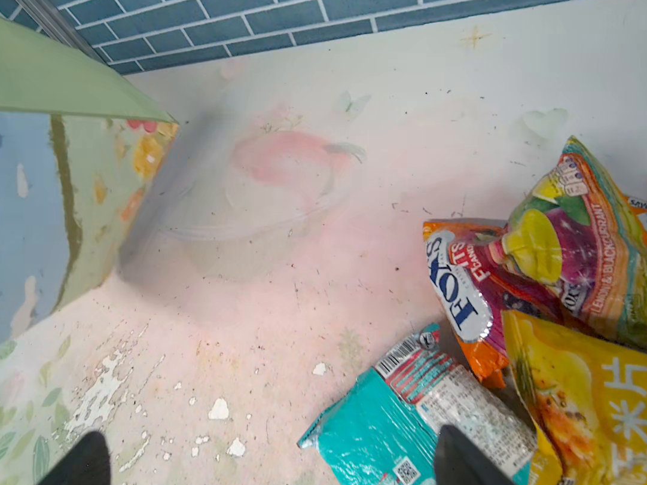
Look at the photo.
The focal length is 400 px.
<question>Hey, can you tell me whether the teal packet is to the left of the gripper? Yes or no?</question>
<answer>no</answer>
<question>Does moving the gripper forward 30 centimeters result in the fingertips stopping short of the teal packet? Yes or no?</question>
<answer>no</answer>
